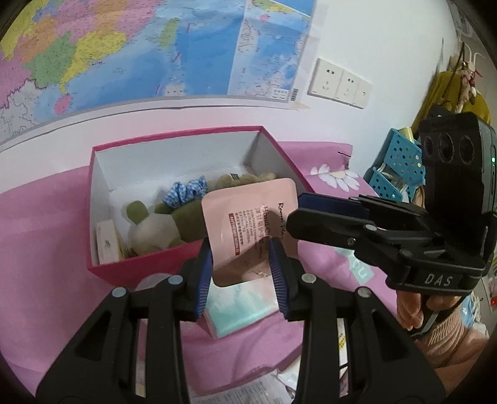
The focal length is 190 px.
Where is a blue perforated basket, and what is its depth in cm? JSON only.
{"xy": [403, 157], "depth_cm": 59.0}
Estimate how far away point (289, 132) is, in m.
0.408
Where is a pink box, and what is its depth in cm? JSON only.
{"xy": [139, 168], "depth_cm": 27.4}
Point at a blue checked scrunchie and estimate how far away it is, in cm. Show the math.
Location: (182, 194)
Edges: (181, 181), (188, 201)
Apparent span = sqrt((188 - 181)^2 + (201 - 181)^2) = 21 px
Real span ≈ 2.7 cm
Distance from the camera = focal length * real span / apparent span = 190 * 2.7 / 21 = 24.4 cm
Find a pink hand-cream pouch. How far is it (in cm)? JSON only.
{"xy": [242, 216], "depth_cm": 11.8}
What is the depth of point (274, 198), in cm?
12.9
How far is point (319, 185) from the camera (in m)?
0.420
